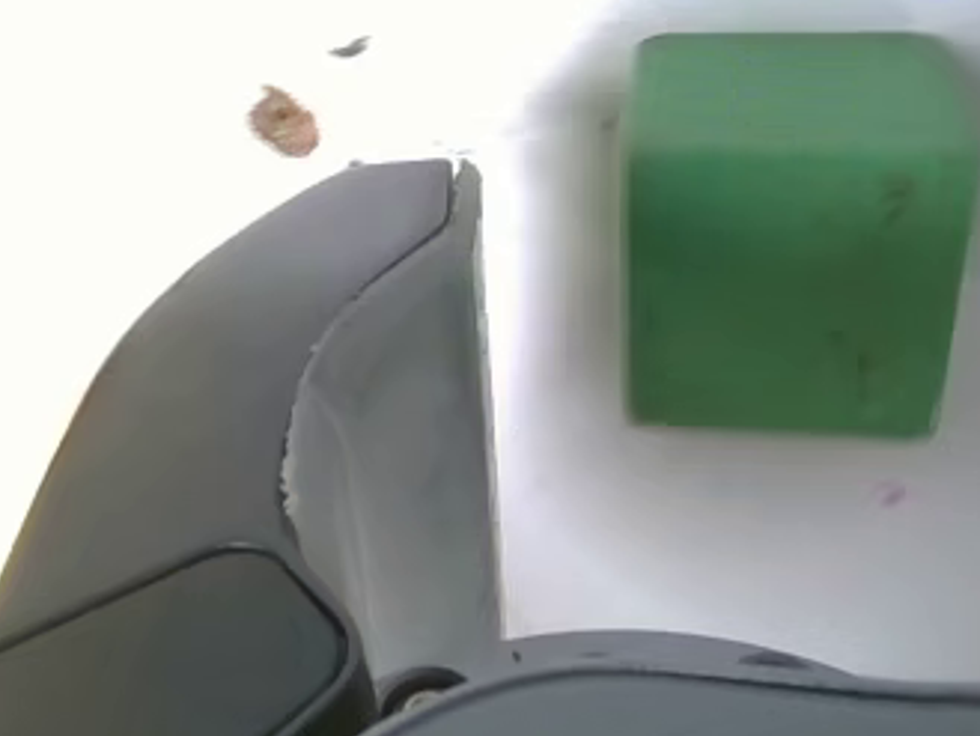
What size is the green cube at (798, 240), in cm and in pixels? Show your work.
Physical size ≈ 5.4 cm
Opposite edges: (788, 434), (809, 35)
Size in the image = sqrt((809 - 788)^2 + (434 - 35)^2) = 400 px
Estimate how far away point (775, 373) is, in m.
0.142
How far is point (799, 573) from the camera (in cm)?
21.2
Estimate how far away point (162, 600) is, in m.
0.072
